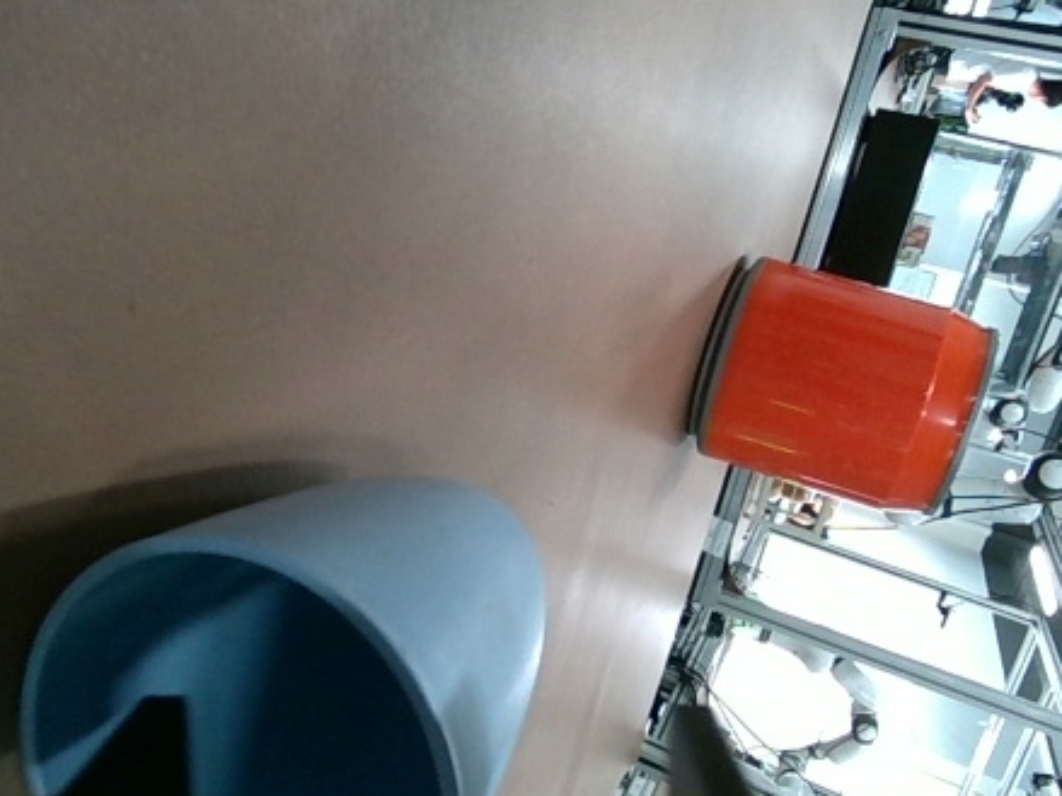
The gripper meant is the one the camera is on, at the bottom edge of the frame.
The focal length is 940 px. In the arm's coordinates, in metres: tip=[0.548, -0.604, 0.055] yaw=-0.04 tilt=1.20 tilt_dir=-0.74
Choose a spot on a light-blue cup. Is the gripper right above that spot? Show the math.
Light-blue cup: pixel (318, 751)
Spot straight below the gripper: (182, 650)
Error right in the picture ≈ 0.004 m
Error up in the picture ≈ -0.027 m
Picture right, in the arm's axes = (cos(yaw), sin(yaw)) = (cos(-0.04), sin(-0.04)) = (0.999, -0.040)
Picture up, in the arm's axes = (-sin(yaw), cos(yaw)) = (0.040, 0.999)
Move = error right × picture right + error up × picture up = 0.004 × (0.999, -0.040) + (-0.027) × (0.040, 0.999) = (0.003, -0.027) m
Goal = tip + move = (0.548, -0.604) + (0.003, -0.027) = (0.551, -0.631) m
Distance to move = √(0.003² + (-0.027)²) = 0.027 m
Lined up (within 0.02 m)? 0.027 ≥ 0.02, so no
